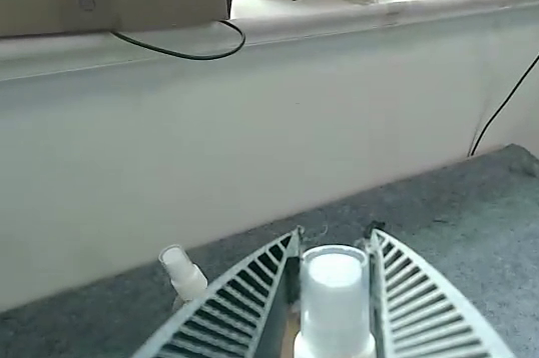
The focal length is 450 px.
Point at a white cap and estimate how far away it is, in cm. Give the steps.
Pixel: (187, 277)
Edge pixels: (172, 279), (194, 264)
Span in the image = sqrt((194 - 172)**2 + (279 - 264)**2) = 27 px
True span ~ 1.9 cm
Distance = focal length * true span / span in the image = 450 * 1.9 / 27 = 31.7 cm
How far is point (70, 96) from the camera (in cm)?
38.5
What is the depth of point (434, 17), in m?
0.527
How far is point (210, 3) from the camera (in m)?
0.351
